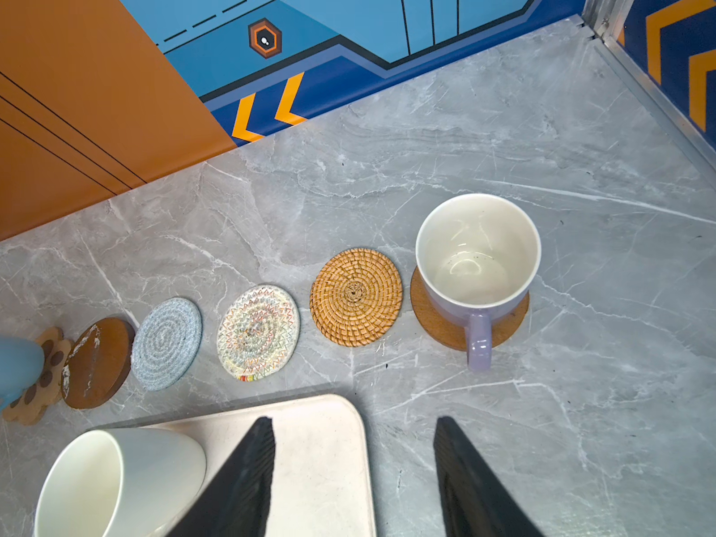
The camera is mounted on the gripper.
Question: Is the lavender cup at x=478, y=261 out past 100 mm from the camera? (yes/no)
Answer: yes

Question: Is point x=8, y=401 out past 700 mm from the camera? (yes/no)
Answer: no

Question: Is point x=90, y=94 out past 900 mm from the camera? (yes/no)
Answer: no

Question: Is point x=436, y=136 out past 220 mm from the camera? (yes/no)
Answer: yes

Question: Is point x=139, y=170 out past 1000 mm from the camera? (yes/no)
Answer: no

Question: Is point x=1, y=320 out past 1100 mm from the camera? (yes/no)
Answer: no

